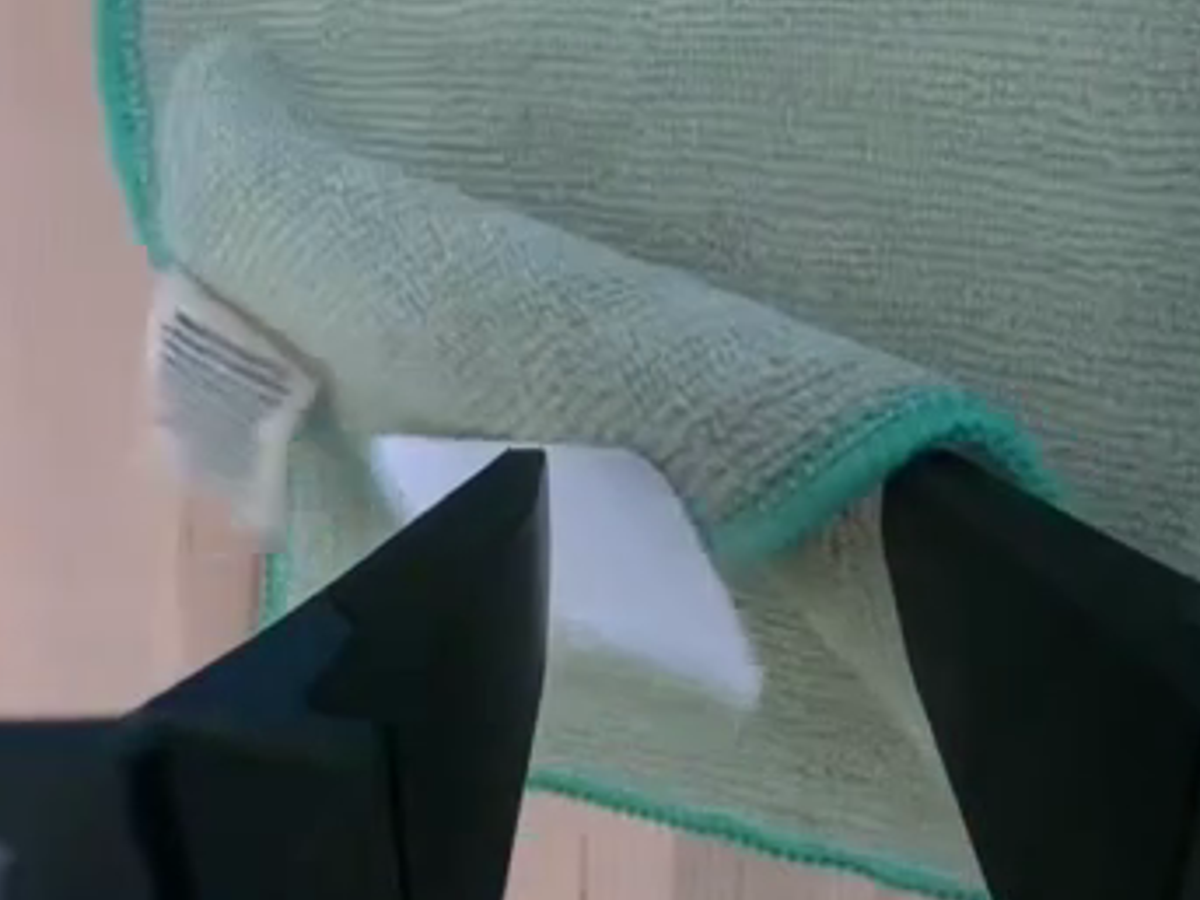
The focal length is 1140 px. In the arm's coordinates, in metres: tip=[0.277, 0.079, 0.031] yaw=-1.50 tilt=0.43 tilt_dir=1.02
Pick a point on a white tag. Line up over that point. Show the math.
White tag: pixel (232, 386)
Where the gripper would land: (727, 479)
Gap right in the picture ≈ -0.078 m
Gap up in the picture ≈ 0.002 m
Picture right, in the arm's axes = (cos(yaw), sin(yaw)) = (cos(-1.50), sin(-1.50)) = (0.071, -0.997)
Picture up, in the arm's axes = (-sin(yaw), cos(yaw)) = (0.997, 0.071)
Move = gap right × picture right + gap up × picture up = -0.078 × (0.071, -0.997) + 0.002 × (0.997, 0.071) = (-0.004, 0.078) m
New position = tip + move = (0.277, 0.079) + (-0.004, 0.078) = (0.273, 0.157) m
Length of the move = √((-0.004)² + 0.078²) = 0.078 m
Lined up before moving (within 0.02 m)? 0.078 ≥ 0.02, so no
